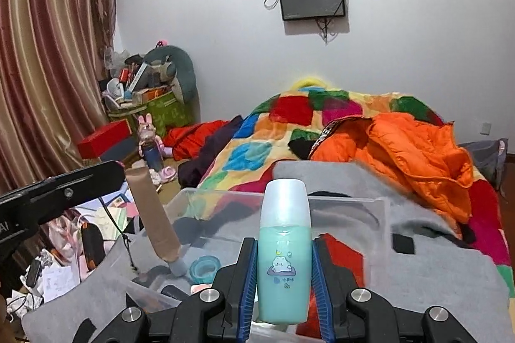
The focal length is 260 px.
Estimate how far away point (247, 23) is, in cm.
151.3
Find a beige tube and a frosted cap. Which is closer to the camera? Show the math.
Beige tube: pixel (152, 214), depth ≈ 25.2 cm
Frosted cap: pixel (285, 204), depth ≈ 12.2 cm
Depths: 12.2 < 25.2
Answer: frosted cap
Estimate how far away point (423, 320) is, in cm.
6.4
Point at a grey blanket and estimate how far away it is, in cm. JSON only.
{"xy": [432, 273], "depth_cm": 23.3}
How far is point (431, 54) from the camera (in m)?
1.30
